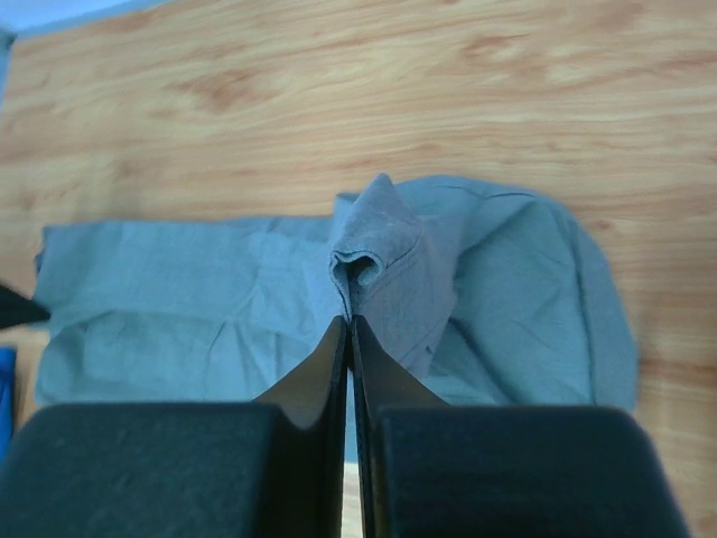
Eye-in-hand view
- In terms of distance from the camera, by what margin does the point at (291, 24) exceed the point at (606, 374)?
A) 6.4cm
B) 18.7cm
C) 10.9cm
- B) 18.7cm
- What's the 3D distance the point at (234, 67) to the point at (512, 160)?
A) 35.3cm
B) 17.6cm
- A) 35.3cm
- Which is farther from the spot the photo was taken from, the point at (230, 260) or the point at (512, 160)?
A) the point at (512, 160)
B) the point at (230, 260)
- B) the point at (230, 260)
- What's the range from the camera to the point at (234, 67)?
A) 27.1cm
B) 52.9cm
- B) 52.9cm
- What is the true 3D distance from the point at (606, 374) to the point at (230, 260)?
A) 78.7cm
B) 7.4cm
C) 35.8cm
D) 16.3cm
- C) 35.8cm
